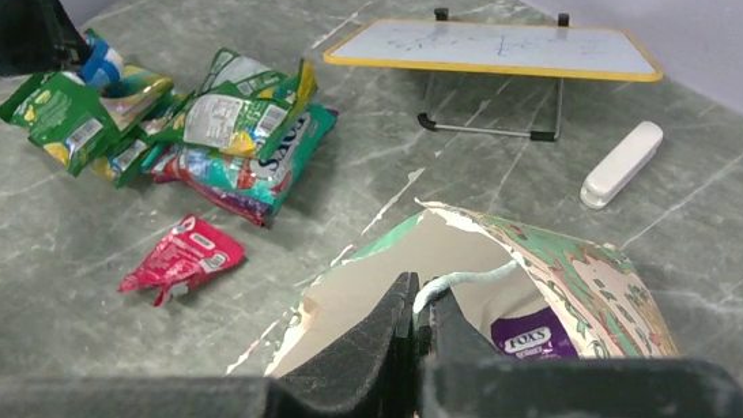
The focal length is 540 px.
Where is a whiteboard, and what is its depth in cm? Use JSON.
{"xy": [545, 51], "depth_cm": 51.2}
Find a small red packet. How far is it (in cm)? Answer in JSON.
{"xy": [193, 251], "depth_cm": 53.2}
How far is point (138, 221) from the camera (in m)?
0.559
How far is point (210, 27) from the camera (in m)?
0.686
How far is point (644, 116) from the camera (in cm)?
59.9
